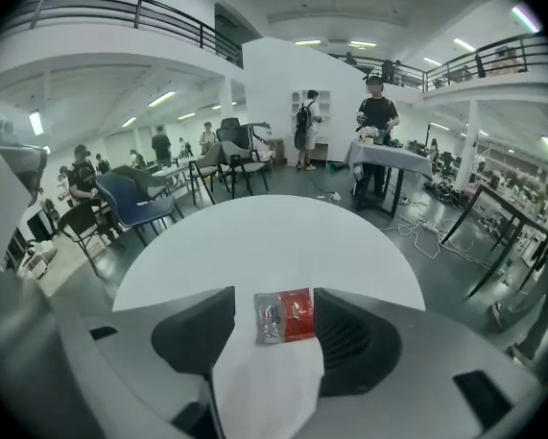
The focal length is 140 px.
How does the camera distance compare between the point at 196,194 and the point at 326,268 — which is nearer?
the point at 326,268

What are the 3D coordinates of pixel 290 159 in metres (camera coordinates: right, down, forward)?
(0.436, -1.569, 3.638)

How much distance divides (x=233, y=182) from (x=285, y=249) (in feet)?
5.685

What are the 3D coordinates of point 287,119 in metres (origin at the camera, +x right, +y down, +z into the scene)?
(0.373, -2.669, 3.405)

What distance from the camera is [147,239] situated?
52.19 inches

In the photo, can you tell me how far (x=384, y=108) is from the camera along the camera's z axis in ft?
4.164

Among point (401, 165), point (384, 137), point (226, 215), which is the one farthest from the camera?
point (384, 137)

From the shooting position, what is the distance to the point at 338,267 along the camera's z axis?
0.235m

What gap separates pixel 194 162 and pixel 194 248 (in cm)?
172.5

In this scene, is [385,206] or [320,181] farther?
[320,181]

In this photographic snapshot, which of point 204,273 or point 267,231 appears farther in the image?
point 267,231

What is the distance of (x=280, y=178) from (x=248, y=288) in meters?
2.761

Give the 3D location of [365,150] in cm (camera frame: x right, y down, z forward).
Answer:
(84.8, -63.6, 114.2)

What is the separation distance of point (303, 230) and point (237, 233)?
14.4cm

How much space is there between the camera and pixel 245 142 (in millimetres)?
2542

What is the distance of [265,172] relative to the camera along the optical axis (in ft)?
10.404

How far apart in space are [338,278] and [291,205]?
22.4 cm

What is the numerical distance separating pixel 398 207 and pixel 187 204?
311.0 centimetres

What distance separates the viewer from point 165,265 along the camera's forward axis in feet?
0.760

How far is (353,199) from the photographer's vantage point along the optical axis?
1939mm

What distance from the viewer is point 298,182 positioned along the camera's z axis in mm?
2558

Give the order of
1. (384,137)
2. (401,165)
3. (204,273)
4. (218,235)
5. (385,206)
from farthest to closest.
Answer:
(385,206) → (384,137) → (401,165) → (218,235) → (204,273)

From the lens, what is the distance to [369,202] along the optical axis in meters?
1.716
